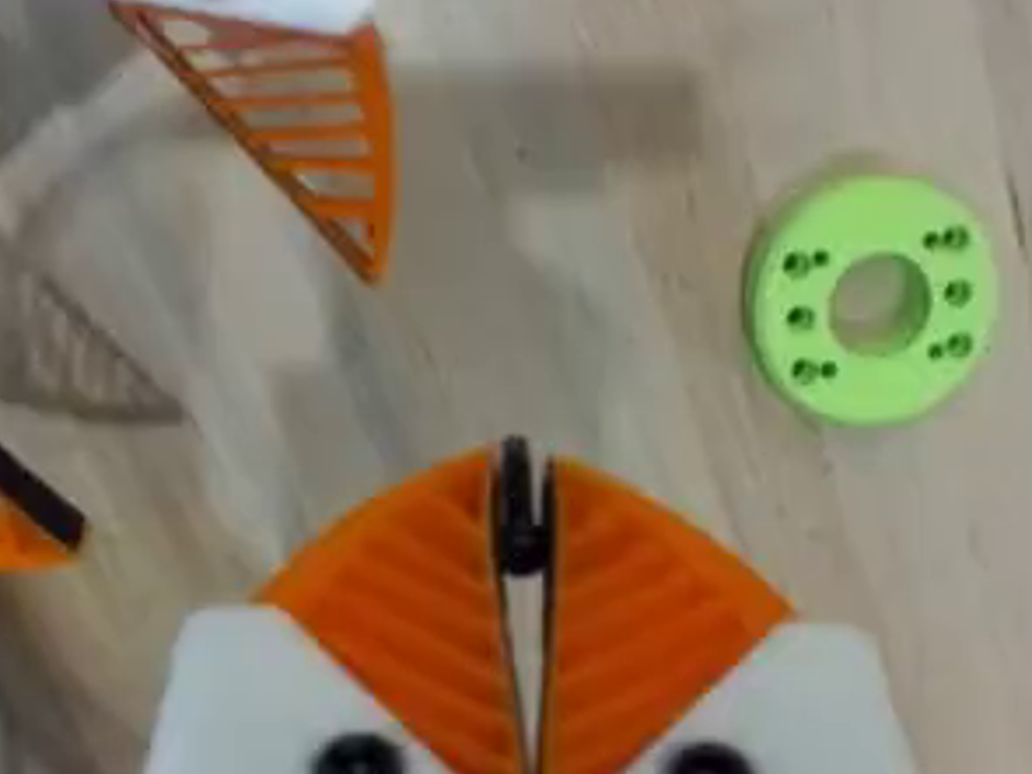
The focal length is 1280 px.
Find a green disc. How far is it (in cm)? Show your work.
Location: (872, 372)
Endpoints: (746, 299), (995, 299)
Span in pixels = 995 − 746 = 249 px
Actual span ≈ 9.0 cm
Distance from the camera = focal length × actual span / span in pixels = 1280 × 9.0 / 249 = 46.3 cm
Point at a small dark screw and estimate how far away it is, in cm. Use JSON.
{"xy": [358, 765], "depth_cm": 14.2}
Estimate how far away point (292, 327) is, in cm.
44.8
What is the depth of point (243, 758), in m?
0.141
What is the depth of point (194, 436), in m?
0.454
